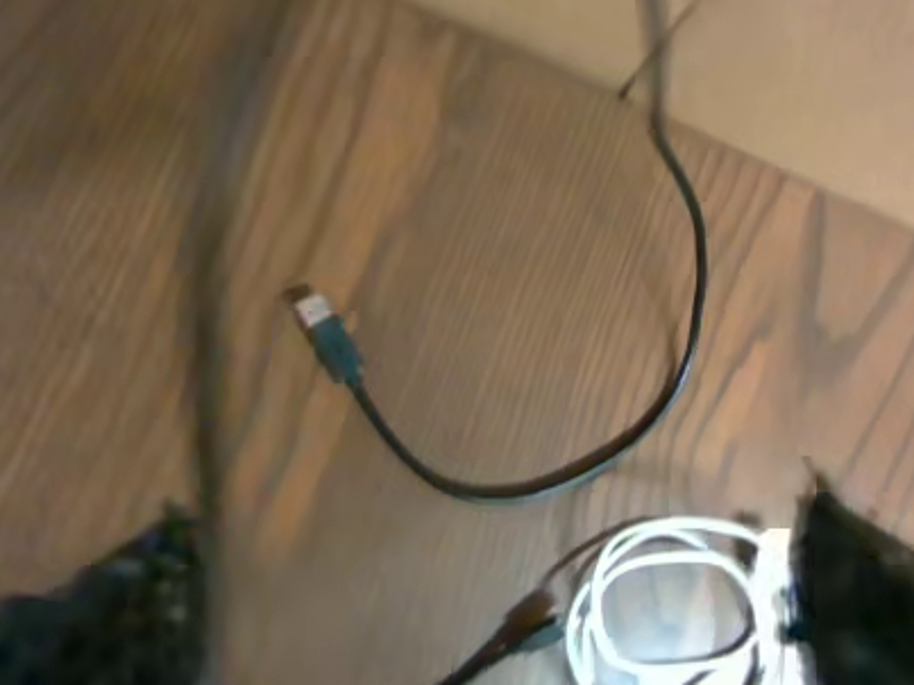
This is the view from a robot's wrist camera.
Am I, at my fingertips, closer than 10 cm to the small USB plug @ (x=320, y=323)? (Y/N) N
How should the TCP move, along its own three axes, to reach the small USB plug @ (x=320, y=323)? left by 7.5 cm, then down by 7.1 cm, then forward by 23.2 cm
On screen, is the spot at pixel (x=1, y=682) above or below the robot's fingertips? below
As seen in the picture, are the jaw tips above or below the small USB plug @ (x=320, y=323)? below
